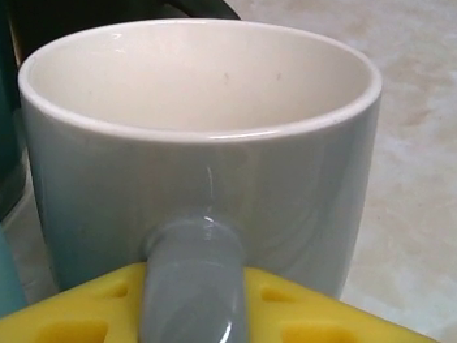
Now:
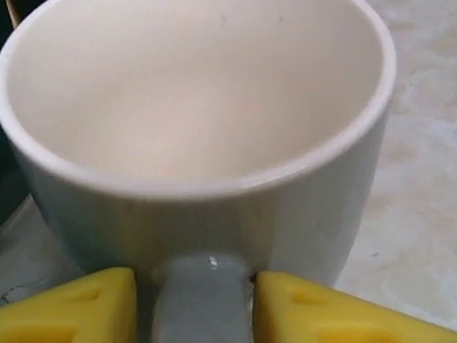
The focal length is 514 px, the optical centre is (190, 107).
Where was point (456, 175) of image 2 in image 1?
[408, 185]
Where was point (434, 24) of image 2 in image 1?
[388, 53]
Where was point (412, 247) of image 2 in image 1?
[370, 247]
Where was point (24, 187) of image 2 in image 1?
[14, 194]
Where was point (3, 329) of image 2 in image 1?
on the gripper
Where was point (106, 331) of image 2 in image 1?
on the gripper
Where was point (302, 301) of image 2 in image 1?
on the gripper
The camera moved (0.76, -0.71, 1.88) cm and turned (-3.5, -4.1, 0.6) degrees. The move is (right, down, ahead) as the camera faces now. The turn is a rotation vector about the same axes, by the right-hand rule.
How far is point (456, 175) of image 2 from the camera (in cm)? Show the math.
Match in image 1: (408, 185)
Lens distortion: small
With the camera's turn undone = (408, 185) rotated by (3.5, 4.1, -0.6) degrees = (452, 153)
Parallax in y = 153 − 175 = -22 px
Pixels from centre = 153 − 107 = 46 px
Depth = (focal length × move down − pixels from centre × move ahead) / parallax = (514 × (-0.71) − 46 × 1.88) / (-22) = (-364.94 − 86.48) / (-22) = -451.42 / (-22) = 20.5 cm
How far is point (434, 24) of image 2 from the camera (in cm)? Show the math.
Match in image 1: (388, 53)
Lens distortion: small
With the camera's turn undone = (388, 53) rotated by (3.5, 4.1, -0.6) degrees = (433, 16)
Parallax in y = 16 − 24 = -8 px, too small to triangulate
Depth by eye ≈ 28.2 cm
